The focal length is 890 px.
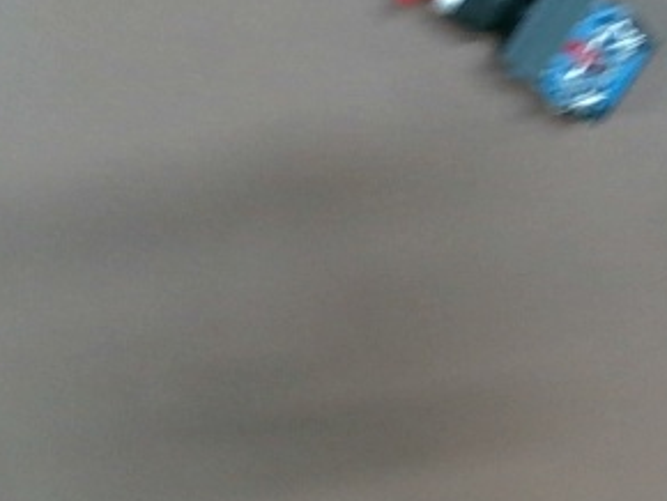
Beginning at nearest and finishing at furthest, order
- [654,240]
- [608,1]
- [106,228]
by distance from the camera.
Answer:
1. [608,1]
2. [654,240]
3. [106,228]

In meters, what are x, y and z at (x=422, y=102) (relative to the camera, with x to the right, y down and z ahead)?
(0.031, -0.051, 0.312)

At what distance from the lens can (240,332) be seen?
346 mm

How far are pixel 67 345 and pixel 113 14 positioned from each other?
0.127 m

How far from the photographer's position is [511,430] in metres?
0.342

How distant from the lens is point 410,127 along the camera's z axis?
1.033ft

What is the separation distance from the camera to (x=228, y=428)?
1.175 ft

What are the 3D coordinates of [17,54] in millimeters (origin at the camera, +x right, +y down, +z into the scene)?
(-110, -69, 327)

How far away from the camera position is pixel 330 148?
0.321 metres

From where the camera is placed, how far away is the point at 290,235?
332 mm

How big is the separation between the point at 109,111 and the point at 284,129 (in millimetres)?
63

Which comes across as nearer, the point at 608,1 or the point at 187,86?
the point at 608,1

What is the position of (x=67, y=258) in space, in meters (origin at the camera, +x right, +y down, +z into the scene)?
(-0.099, 0.003, 0.347)

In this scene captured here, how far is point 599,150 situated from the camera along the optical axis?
12.10 inches

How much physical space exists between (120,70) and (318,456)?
0.164 meters

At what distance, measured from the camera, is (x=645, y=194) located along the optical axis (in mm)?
309

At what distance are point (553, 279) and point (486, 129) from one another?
61 millimetres

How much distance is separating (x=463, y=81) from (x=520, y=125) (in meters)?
0.025

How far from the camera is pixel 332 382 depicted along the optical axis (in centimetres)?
34.6

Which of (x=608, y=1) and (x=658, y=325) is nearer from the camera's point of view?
(x=608, y=1)

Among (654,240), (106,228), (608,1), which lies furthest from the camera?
(106,228)

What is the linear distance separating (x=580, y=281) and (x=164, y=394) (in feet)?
0.550

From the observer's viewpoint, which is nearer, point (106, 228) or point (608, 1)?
point (608, 1)
